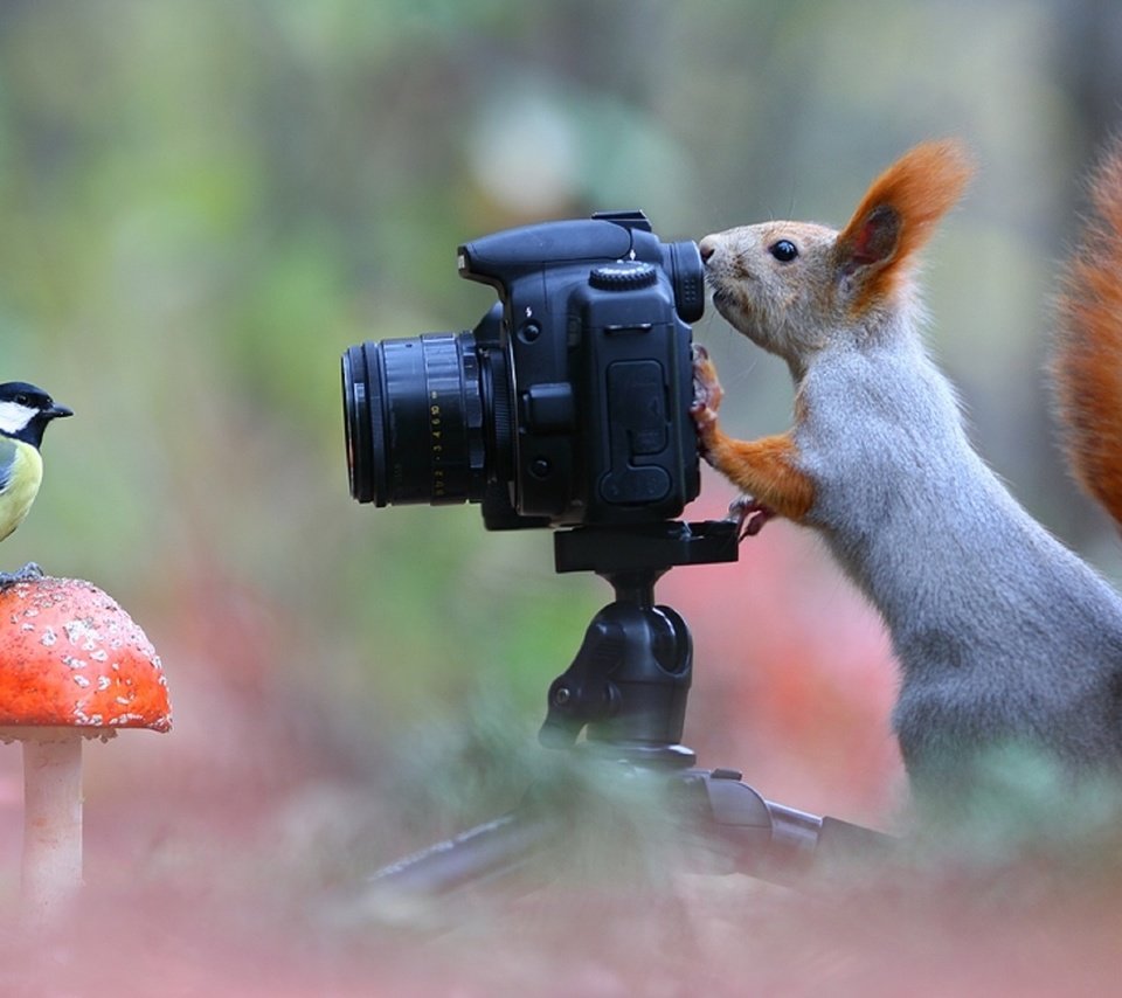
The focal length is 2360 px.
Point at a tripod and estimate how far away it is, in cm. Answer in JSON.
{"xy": [634, 740], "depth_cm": 74.2}
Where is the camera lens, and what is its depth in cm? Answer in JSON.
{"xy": [422, 418], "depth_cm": 75.4}
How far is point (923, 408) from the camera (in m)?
0.781
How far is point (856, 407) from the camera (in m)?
0.779
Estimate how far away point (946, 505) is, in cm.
76.8
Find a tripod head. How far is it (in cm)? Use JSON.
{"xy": [632, 642], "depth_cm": 75.1}
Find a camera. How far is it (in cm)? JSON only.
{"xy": [542, 383], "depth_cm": 75.3}
